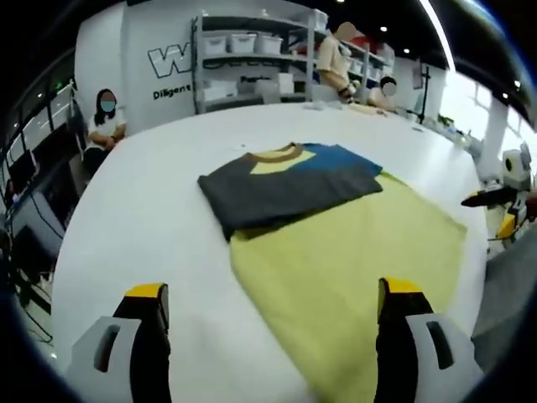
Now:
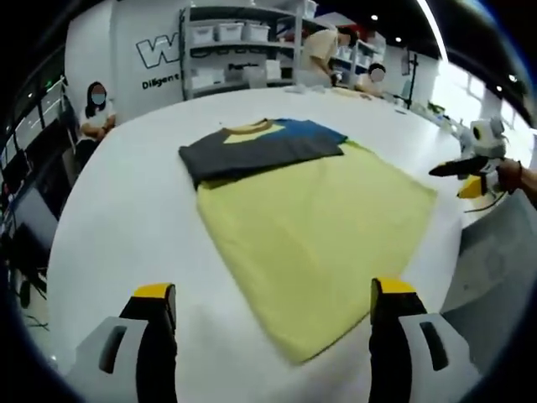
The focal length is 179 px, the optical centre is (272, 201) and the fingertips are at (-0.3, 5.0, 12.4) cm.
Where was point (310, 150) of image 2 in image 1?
[350, 188]
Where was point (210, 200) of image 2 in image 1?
[247, 257]
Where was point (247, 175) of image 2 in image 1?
[288, 222]
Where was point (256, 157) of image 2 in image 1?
[293, 197]
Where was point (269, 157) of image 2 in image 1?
[308, 197]
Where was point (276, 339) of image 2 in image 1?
out of view
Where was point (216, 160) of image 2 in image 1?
[247, 201]
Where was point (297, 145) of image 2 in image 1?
[335, 181]
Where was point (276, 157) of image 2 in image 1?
[316, 198]
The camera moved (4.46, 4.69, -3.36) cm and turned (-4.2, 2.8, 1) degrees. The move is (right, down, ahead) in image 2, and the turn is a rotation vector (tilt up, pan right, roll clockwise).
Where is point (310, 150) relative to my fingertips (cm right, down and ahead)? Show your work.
Same point in image 1: (350, 188)
Lens distortion: too large to triangulate
Depth by eye ≈ 31.5 cm
Right of the camera ≈ 6.9 cm
Down from the camera ≈ -9.3 cm
Offset = (right, down, depth) − fingertips = (6.9, -9.3, 31.5) − (-0.3, 5.0, 12.4) = (7.2, -14.3, 19.1) cm
Would closing now pinch that exact spot? no
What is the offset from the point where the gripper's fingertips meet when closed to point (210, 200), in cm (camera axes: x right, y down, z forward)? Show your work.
Same point in image 1: (247, 257)
Lens distortion: small
Corrected for the turn = (247, 257) rotated by (4.2, -2.8, -1) degrees = (239, 244)
Parallax in y = 244 − 200 = 44 px
Pixels from centre = 244 − 201 = 43 px
Depth = (focal length × move down − pixels from centre × move ahead) ÷ parallax = (179 × 4.69 − 43 × (-3.36)) ÷ 44 = (839.51 − (-144.48)) ÷ 44 = 983.99 ÷ 44 = 22.4 cm
Right of the camera ≈ -8.2 cm
Down from the camera ≈ -0.1 cm
Offset = (right, down, depth) − fingertips = (-8.2, -0.1, 22.4) − (-0.3, 5.0, 12.4) = (-7.9, -5.1, 10.0) cm
Would closing now pinch that exact spot? no
